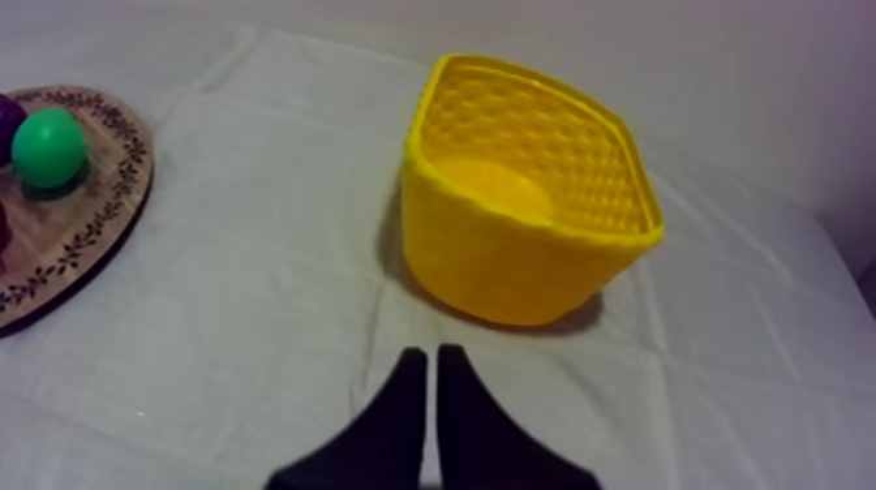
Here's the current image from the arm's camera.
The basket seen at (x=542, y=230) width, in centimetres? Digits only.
15.7
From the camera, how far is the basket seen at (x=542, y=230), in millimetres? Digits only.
272
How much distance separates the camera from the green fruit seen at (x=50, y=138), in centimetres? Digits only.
27.7
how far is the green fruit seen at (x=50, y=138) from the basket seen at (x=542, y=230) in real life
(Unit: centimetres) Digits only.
34.8
